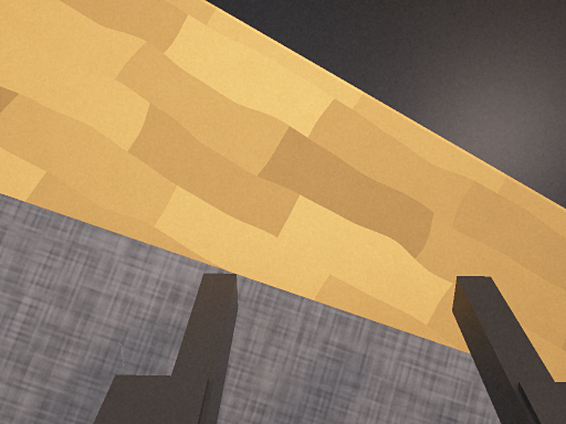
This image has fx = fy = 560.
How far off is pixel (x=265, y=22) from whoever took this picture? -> Estimated at 39.1 in.
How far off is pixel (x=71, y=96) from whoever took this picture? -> Estimated at 7.0 in.
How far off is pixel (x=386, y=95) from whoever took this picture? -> Estimated at 39.1 in.
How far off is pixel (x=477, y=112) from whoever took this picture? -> Estimated at 39.7 in.
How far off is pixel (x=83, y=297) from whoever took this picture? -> Estimated at 6.5 in.
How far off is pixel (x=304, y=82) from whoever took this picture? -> Estimated at 7.4 in.
